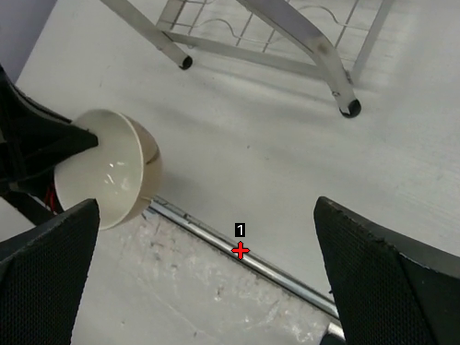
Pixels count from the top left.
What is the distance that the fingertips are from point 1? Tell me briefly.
Looks like 30.5 centimeters.
